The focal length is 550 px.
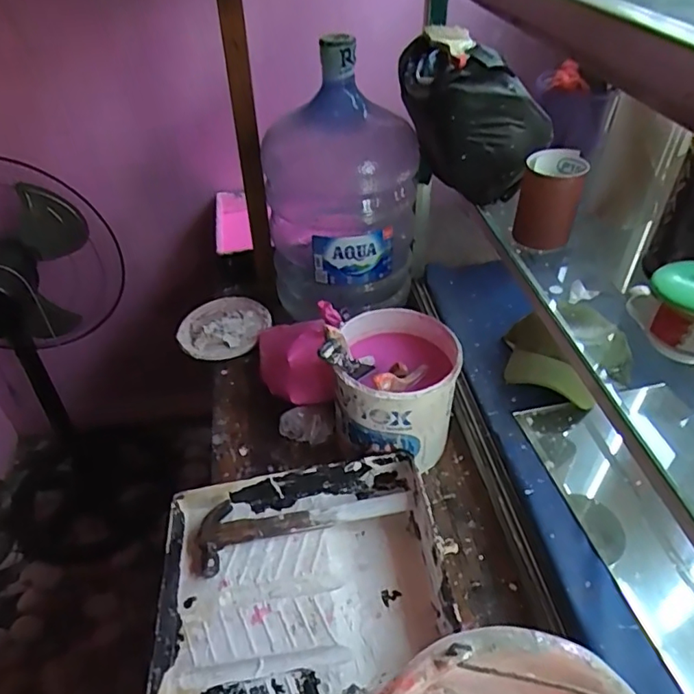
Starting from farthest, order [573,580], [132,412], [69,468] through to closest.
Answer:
[132,412] → [69,468] → [573,580]

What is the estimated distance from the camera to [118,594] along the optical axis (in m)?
1.475

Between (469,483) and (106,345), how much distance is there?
1.422 m

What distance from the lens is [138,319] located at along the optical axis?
1744mm

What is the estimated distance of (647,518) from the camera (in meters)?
1.095

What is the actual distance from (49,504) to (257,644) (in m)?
1.457

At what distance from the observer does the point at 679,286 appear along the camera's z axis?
19.91 inches

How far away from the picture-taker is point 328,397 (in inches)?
34.06

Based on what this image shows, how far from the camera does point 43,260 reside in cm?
140.5

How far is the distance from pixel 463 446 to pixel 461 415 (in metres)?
0.056

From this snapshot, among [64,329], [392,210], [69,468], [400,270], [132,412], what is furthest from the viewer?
[132,412]

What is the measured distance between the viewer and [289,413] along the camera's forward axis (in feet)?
2.785

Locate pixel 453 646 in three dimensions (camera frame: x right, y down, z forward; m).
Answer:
(0.062, 0.175, 0.319)

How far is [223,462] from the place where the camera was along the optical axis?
2.804 feet

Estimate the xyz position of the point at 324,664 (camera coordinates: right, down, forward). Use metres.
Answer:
(-0.026, 0.357, 0.613)

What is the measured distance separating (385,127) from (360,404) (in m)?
0.470

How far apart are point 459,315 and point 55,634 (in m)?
1.345

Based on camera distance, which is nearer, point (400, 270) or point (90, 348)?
point (400, 270)

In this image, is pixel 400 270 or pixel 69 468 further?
pixel 69 468

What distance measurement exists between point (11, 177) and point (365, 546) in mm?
1217

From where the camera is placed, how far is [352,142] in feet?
2.944

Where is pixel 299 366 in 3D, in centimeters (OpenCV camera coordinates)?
(-7.5, 3.1, 85.5)

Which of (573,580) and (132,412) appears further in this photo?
(132,412)
